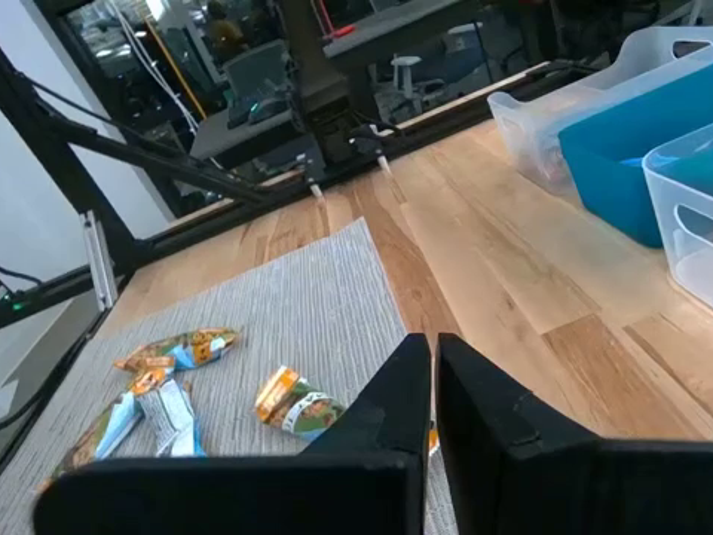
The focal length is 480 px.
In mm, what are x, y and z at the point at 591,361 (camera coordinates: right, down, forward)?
(135, 54, 272)

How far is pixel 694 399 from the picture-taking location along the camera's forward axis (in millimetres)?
227

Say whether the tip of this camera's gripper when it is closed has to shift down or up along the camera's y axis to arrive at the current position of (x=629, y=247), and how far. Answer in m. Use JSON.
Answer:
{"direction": "up", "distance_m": 0.034}

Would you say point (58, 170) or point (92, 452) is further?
point (58, 170)

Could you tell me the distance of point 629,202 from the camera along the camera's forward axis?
0.33 metres

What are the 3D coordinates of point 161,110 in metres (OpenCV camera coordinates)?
(-1.317, -1.060, 3.346)

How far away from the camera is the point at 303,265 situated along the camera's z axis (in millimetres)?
535

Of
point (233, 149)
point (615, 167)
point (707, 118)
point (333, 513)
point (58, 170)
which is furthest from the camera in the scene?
point (233, 149)

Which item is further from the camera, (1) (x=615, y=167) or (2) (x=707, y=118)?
(2) (x=707, y=118)

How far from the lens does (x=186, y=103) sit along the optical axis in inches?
131.09

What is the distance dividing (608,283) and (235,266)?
429 mm

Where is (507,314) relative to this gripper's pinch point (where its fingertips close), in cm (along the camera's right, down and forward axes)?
(9.0, 1.4, 22.7)

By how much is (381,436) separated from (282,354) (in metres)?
0.35

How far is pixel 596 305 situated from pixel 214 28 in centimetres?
343.9

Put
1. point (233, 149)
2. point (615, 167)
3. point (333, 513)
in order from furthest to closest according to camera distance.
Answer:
point (233, 149), point (615, 167), point (333, 513)

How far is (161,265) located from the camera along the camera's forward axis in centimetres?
72.7

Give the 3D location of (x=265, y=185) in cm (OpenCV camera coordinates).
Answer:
(-14.6, -13.3, 79.2)

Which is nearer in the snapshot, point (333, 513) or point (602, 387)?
point (333, 513)

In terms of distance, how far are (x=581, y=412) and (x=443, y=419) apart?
7.58 inches

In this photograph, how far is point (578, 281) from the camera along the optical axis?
0.34 m

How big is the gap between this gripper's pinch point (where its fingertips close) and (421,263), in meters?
0.34

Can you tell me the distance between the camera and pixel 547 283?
347 millimetres

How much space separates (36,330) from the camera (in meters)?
2.43

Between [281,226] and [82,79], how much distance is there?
2840 millimetres

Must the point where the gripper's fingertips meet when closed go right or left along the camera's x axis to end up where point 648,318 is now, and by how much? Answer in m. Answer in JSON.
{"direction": "right", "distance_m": 0.159}

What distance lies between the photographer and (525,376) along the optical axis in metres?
0.28

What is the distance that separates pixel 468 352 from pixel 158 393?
0.36m
